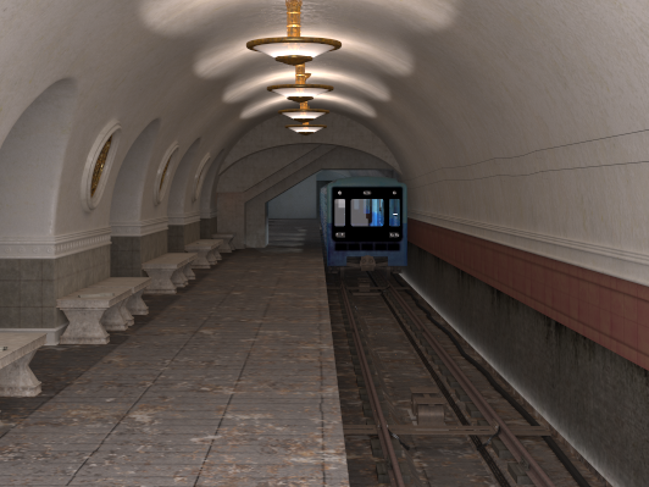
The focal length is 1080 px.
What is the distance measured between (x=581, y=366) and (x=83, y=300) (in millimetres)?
5457

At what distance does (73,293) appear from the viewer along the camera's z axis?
42.3ft

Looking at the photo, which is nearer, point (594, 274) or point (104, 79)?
point (594, 274)

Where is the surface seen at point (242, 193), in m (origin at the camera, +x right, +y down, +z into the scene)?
(-2.47, -1.50, 32.22)

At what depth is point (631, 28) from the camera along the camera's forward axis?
7.34m

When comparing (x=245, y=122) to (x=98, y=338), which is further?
(x=245, y=122)

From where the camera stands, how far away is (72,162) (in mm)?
12347

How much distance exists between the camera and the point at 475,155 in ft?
54.3

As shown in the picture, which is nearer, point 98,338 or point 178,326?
point 98,338

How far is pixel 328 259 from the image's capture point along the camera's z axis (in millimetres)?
29294

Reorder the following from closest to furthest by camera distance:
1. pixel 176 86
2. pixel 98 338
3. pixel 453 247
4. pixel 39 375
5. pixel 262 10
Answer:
1. pixel 39 375
2. pixel 98 338
3. pixel 262 10
4. pixel 176 86
5. pixel 453 247

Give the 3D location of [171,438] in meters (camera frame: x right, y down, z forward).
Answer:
(-1.07, 1.36, 7.59)

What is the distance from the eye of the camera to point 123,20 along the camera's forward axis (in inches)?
412

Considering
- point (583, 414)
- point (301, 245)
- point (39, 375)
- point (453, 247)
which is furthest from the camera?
point (301, 245)

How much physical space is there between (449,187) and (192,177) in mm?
6561

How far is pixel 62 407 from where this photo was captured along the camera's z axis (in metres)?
8.66

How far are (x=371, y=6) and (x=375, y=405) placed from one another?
4.83m

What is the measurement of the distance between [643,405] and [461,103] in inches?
264

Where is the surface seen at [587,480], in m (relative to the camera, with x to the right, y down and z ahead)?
(2.49, 2.24, 10.54)

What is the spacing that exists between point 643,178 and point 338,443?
3235 millimetres

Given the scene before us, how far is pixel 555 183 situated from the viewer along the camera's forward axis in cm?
1169

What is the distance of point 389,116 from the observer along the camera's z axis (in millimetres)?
23763

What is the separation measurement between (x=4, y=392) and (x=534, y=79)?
5737mm
